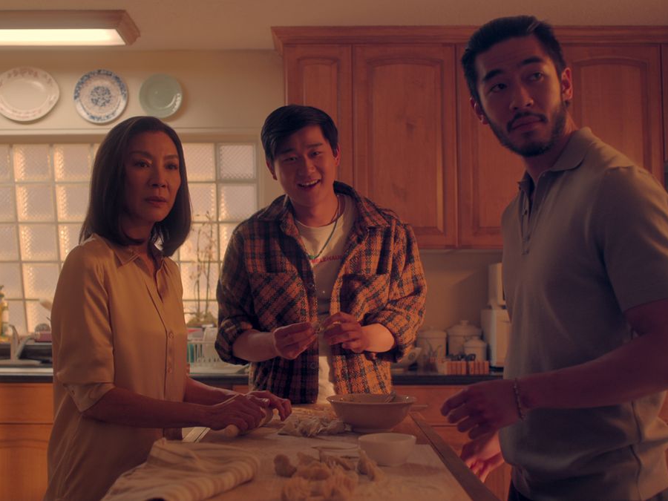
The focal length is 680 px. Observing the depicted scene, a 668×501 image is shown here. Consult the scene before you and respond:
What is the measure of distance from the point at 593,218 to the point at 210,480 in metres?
0.69

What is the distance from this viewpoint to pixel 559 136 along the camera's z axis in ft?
4.04

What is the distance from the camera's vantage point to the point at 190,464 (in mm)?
1073

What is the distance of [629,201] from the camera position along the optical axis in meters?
0.99

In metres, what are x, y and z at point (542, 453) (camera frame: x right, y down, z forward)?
(0.35, 0.34, 1.13)

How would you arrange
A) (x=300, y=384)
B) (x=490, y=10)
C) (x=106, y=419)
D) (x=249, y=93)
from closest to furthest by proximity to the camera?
(x=106, y=419) → (x=300, y=384) → (x=490, y=10) → (x=249, y=93)

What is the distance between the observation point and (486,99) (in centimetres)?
128

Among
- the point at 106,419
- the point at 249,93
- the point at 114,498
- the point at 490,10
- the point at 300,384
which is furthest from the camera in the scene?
the point at 249,93

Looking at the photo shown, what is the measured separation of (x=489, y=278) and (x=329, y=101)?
1.27 m

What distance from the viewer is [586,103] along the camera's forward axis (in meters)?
3.38

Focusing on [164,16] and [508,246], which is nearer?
[508,246]

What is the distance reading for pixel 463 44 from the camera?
134 inches

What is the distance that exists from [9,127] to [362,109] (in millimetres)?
1972

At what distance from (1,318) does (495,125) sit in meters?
3.35

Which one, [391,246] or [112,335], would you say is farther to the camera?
[391,246]

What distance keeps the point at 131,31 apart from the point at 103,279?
229cm

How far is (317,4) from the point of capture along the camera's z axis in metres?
3.06

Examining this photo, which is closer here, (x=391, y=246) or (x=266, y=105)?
(x=391, y=246)

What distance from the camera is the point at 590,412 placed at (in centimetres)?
107

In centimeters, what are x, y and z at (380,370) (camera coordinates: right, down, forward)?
(14, 36, 203)

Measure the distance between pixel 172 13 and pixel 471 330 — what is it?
6.97 ft

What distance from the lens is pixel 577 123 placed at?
3.36 m

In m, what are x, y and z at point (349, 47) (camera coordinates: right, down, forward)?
(0.08, -1.00, 3.37)
